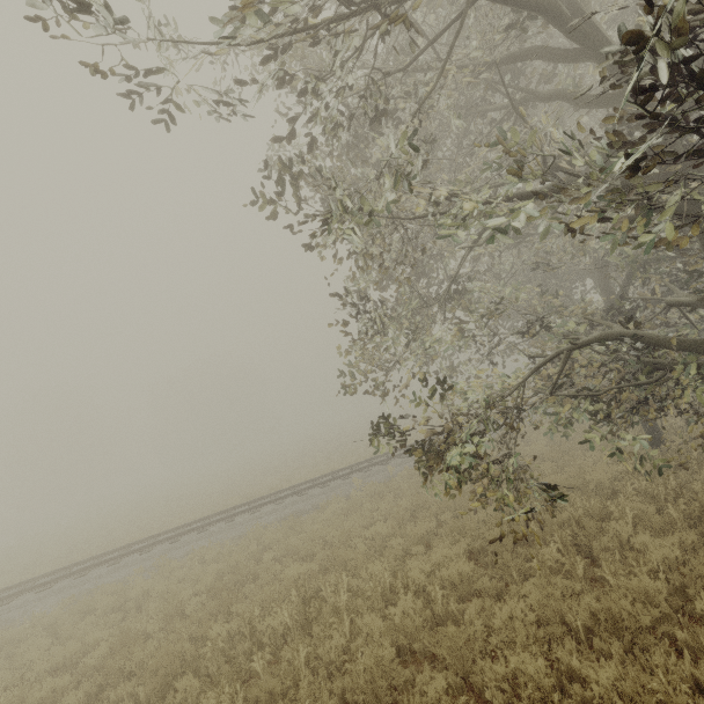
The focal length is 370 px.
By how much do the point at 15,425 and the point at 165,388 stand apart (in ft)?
62.9

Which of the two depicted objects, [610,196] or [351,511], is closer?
[610,196]

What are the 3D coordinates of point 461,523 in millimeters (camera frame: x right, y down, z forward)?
(2802, 4441, 9504)

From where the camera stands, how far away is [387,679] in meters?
5.12

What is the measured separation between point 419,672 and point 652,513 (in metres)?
5.16

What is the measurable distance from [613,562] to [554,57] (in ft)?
28.3

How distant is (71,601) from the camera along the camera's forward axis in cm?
1174

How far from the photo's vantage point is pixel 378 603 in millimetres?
7093

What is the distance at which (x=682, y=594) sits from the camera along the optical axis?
5557 mm

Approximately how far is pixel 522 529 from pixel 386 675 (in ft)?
9.21

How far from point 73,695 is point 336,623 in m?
5.46

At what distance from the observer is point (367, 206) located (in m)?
4.89

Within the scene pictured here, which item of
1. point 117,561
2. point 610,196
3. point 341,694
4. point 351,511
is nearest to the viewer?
point 610,196

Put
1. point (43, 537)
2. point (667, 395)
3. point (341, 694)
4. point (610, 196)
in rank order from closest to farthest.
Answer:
point (610, 196), point (341, 694), point (667, 395), point (43, 537)

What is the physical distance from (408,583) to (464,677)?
1.83 meters

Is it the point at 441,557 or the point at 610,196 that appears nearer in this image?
the point at 610,196

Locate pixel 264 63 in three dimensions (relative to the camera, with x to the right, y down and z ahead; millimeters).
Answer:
(-1129, -3697, 4801)

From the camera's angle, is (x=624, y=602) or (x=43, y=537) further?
(x=43, y=537)

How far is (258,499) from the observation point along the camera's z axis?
17.7 meters

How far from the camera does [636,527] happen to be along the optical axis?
7.29m
